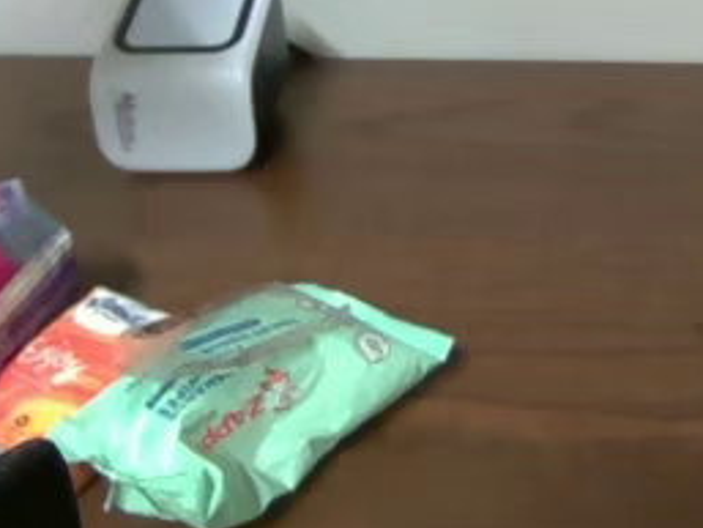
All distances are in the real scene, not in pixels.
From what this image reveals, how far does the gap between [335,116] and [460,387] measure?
9.83 inches

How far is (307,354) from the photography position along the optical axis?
327 millimetres

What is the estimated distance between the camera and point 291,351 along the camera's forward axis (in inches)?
12.85

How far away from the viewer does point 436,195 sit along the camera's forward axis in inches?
18.14

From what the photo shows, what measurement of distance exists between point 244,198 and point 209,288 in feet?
0.256

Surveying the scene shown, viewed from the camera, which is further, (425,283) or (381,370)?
(425,283)

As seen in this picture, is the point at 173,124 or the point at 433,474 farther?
the point at 173,124

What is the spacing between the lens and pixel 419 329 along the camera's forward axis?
13.93 inches

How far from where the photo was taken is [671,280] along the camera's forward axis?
38.1 cm

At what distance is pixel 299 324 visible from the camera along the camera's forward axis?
1.114 ft

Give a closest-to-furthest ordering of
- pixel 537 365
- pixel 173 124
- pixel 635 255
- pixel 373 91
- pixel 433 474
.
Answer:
pixel 433 474 < pixel 537 365 < pixel 635 255 < pixel 173 124 < pixel 373 91

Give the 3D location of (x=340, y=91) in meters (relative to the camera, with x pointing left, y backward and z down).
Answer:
(0.006, -0.577, -0.111)

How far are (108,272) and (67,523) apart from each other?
0.351 m

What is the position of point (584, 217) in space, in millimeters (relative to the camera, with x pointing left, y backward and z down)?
(-116, -430, -23)

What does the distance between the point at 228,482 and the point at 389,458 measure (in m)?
0.061

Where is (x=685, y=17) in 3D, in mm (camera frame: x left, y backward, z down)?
(-216, -541, -159)

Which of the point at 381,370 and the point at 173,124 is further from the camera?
the point at 173,124

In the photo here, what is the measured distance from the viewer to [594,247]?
407mm

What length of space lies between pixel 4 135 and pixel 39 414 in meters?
0.299

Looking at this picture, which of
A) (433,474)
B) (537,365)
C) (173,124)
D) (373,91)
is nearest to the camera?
(433,474)

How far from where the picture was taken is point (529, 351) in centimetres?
35.6

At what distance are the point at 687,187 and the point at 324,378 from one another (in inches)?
9.10

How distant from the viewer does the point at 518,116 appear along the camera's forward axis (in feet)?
1.715
